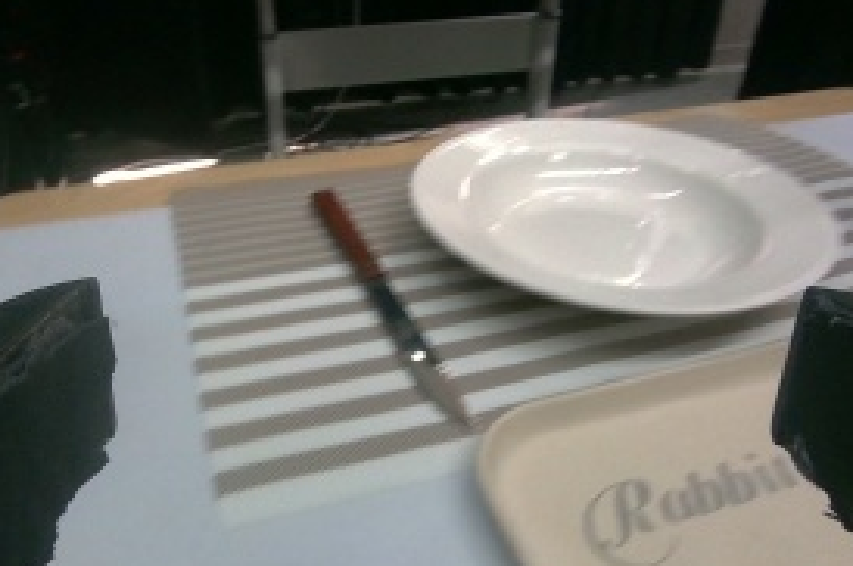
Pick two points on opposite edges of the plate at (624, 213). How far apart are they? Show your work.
Real span ≈ 20.7 cm
Opposite edges: (409, 181), (839, 253)
Span in the image = √((839 − 409)² + (253 − 181)²) = 436 px
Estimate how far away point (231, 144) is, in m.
2.065
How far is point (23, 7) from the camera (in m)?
1.707
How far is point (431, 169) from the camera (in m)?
0.385
